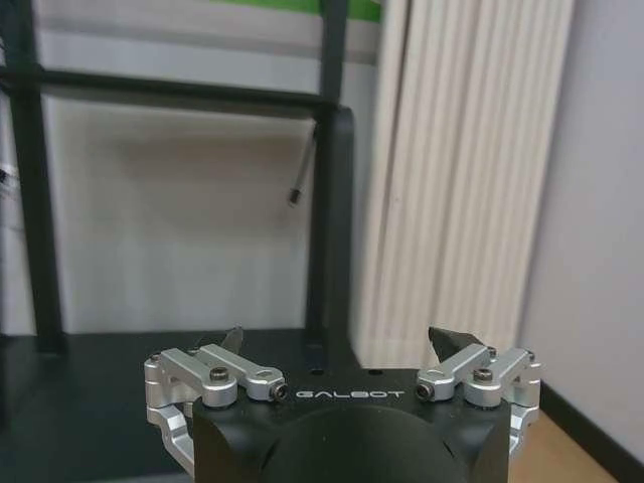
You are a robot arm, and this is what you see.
The camera sees the spot at (286, 117) at a depth of 75 cm.
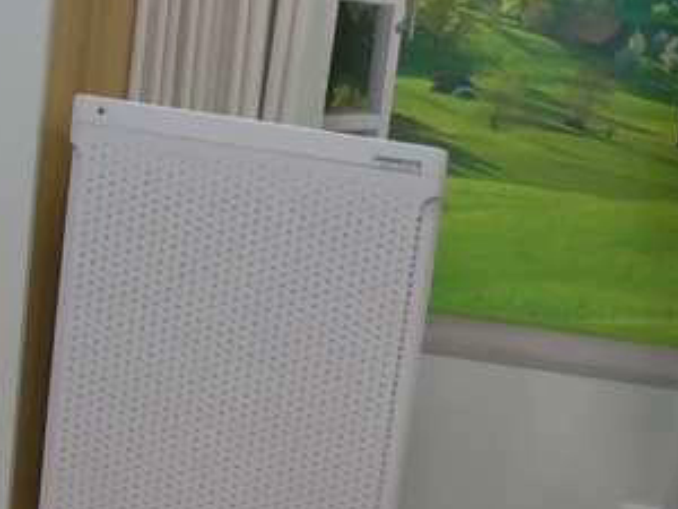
The camera sees the spot at (179, 453) at a depth of 138 cm.
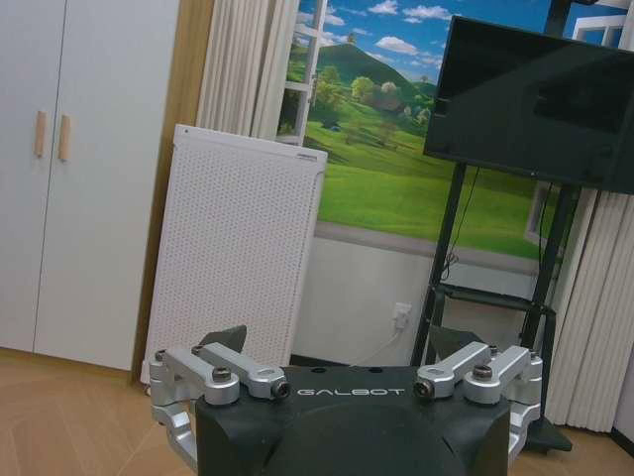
The camera sees the spot at (509, 261) at a depth of 195 cm.
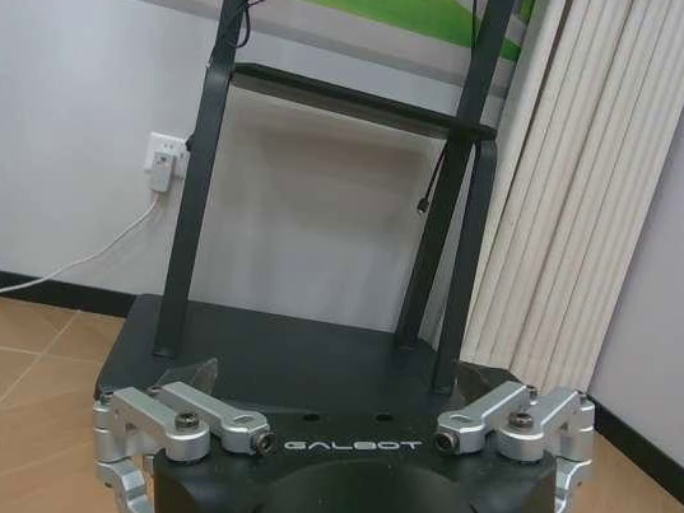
The camera sees the spot at (676, 251) at a depth of 111 cm.
